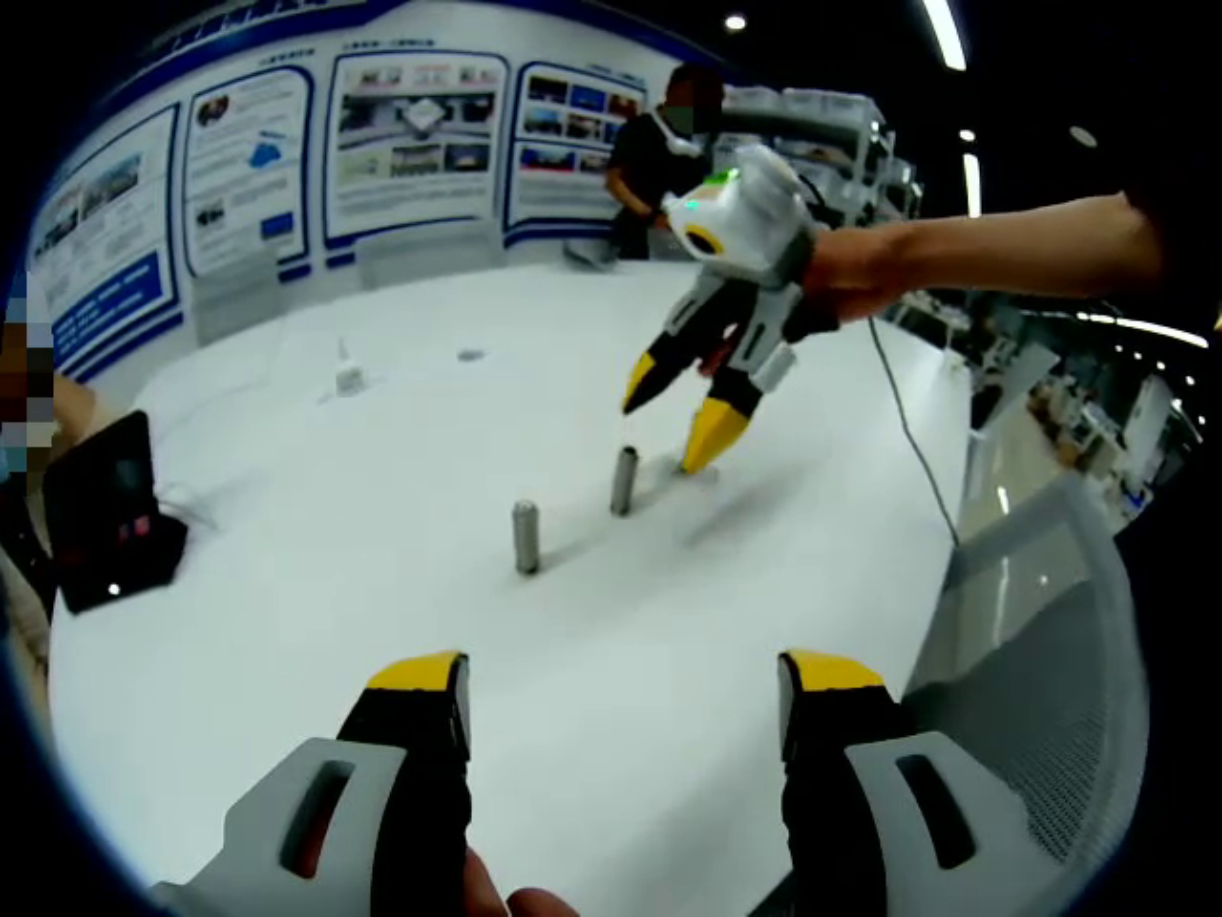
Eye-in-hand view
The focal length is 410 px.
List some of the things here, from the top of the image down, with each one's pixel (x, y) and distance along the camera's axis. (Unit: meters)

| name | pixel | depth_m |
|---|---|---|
| small white bottle | [350, 377] | 0.388 |
| silver metal cylinder | [627, 461] | 0.279 |
| silver metal cylinder | [524, 514] | 0.225 |

